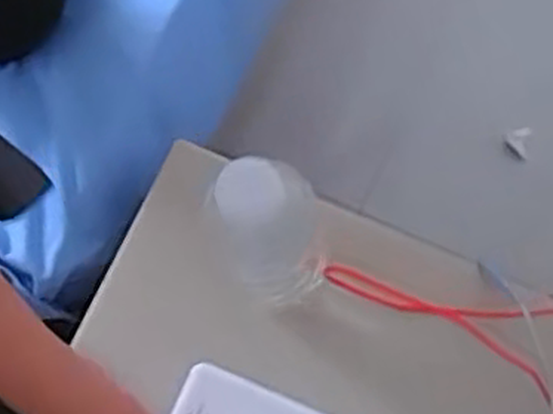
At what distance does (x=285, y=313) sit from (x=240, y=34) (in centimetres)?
28.3

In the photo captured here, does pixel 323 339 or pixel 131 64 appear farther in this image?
pixel 131 64

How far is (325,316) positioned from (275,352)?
44mm

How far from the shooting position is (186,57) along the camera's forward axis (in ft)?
2.391

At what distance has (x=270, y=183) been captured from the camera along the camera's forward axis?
427 mm

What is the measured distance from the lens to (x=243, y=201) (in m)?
0.431

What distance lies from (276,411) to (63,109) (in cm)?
29.6

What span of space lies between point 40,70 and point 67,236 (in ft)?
0.456

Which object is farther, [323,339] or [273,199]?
[323,339]

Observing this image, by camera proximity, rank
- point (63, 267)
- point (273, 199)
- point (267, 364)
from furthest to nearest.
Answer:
point (63, 267) > point (267, 364) > point (273, 199)

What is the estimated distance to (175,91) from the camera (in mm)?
719

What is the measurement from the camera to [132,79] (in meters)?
0.710

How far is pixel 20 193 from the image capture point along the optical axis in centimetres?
44.4

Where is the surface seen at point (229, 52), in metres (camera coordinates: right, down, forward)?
(-0.040, -0.133, 0.771)

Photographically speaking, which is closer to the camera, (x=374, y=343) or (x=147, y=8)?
(x=374, y=343)

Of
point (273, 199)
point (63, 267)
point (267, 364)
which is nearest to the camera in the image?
point (273, 199)

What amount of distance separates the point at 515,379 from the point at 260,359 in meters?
0.177

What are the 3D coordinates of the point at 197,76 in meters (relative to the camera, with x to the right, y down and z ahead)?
(-0.064, -0.107, 0.739)

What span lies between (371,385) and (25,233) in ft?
0.926

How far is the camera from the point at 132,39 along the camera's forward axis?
28.26 inches

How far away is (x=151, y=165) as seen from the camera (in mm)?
701

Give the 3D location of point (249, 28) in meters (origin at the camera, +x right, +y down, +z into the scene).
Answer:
(-0.023, -0.159, 0.797)

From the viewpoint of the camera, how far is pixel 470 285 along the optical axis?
1.971 feet
